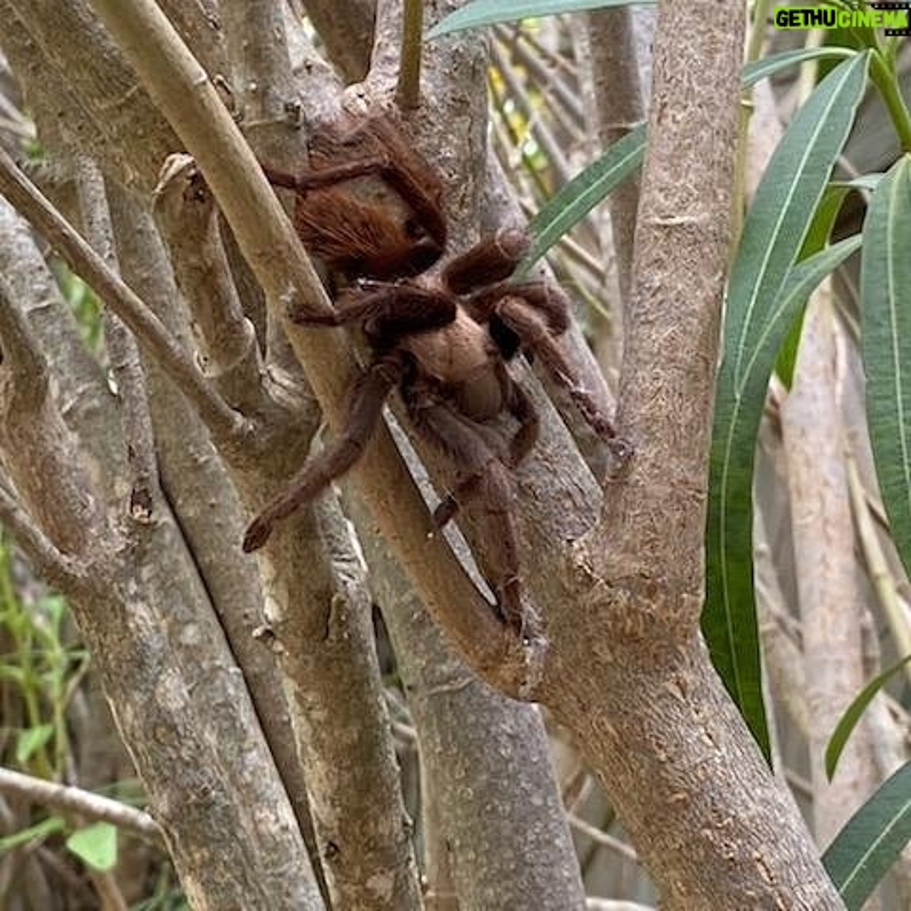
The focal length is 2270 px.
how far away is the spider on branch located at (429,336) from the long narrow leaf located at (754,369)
7.4 centimetres
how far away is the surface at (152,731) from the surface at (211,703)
5.1 centimetres
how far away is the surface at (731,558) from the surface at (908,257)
7.8 centimetres
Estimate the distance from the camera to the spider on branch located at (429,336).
50.8 centimetres
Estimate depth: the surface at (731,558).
51.4 centimetres
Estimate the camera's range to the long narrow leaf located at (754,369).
51.4 centimetres
